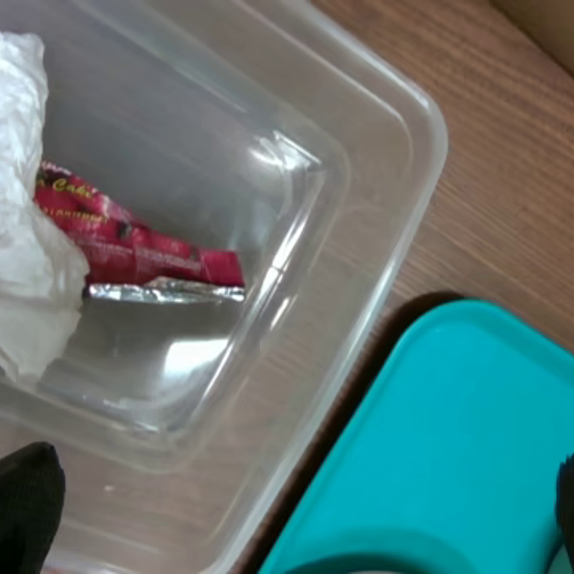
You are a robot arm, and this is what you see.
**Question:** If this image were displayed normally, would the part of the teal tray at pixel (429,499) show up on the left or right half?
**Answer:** Right.

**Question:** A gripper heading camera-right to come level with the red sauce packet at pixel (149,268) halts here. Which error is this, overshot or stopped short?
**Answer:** Overshot.

